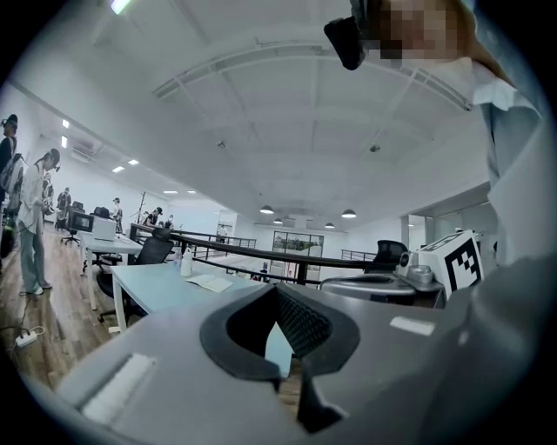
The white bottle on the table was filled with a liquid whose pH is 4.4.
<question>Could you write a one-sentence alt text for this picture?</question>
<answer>A fisheye view of a bright, white-ceilinged workspace with several people standing on the left and a dark gripper part in the foreground.</answer>
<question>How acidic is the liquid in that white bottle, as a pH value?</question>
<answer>The liquid in the white bottle has a pH of 4.4.</answer>
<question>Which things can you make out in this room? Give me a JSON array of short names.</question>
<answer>["people", "tables", "office chairs", "white bottle", "open papers or notebook", "railing", "hanging lamps", "black-and-white square marker", "power strip", "dark gripper part"]</answer>
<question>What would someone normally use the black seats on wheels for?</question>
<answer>Sitting at a desk</answer>
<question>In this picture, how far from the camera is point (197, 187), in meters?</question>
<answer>roughly 3.28 metres</answer>
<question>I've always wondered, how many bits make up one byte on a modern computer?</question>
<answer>Eight bits</answer>
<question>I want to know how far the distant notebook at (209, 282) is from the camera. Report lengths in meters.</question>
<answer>roughly 0.84 metres</answer>
